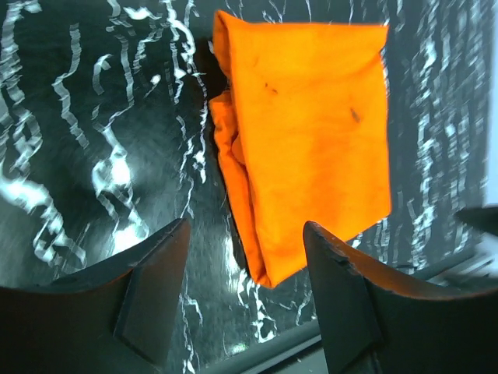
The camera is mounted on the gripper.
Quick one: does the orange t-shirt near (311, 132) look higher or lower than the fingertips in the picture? In the picture, the orange t-shirt near (311, 132) appears higher than the fingertips.
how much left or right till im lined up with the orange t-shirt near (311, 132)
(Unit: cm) Measured sideways from the fingers, the position of the orange t-shirt near (311, 132) is 6.0 cm right.
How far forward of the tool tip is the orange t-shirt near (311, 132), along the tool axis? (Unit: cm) The forward offset of the orange t-shirt near (311, 132) from the gripper's fingertips along the gripper's pointing direction is 15.1 cm.
